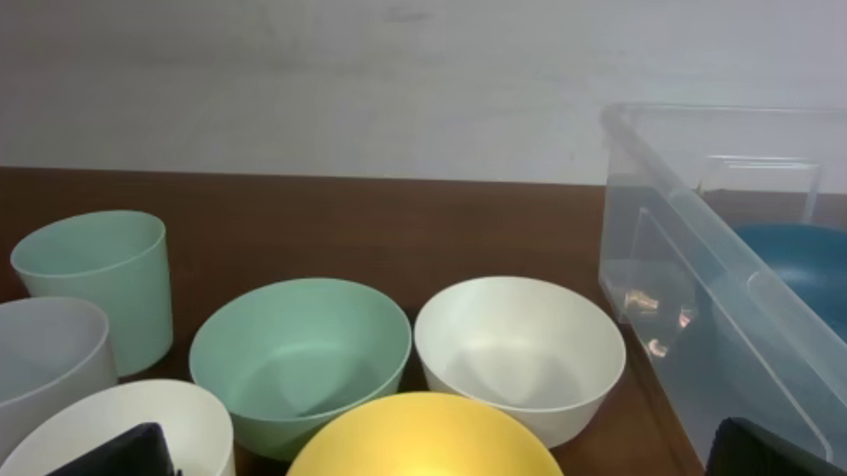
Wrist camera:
### To tow the white cup located at x=14, y=362 toward the nearer side edge of the picture, do you pull it left?
Yes

### With x increasing rightward, is the step dx from the image centre to the white cup located at x=14, y=362 positive?
No

